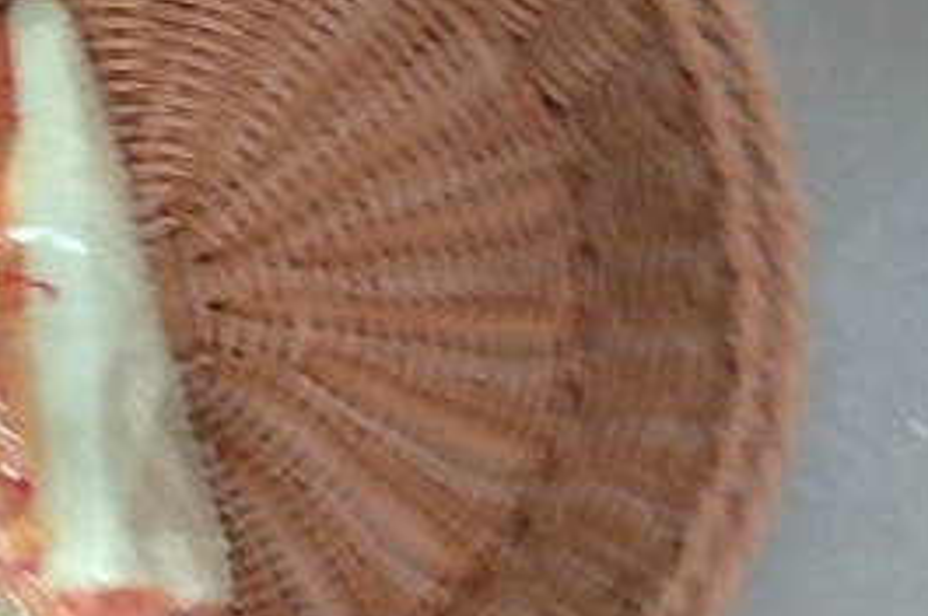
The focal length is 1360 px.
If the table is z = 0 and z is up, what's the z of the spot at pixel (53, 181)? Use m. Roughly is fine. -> 0.07 metres.
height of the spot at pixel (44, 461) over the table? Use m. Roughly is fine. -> 0.12 metres.
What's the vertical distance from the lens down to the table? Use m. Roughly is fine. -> 0.35 metres.
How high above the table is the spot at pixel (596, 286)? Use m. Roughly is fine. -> 0.02 metres.
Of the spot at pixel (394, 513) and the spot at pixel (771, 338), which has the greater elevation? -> The spot at pixel (771, 338).
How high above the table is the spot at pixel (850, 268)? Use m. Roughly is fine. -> 0.00 metres.
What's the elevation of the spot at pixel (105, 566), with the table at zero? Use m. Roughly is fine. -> 0.13 metres.
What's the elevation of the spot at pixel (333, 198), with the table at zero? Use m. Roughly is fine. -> 0.02 metres.
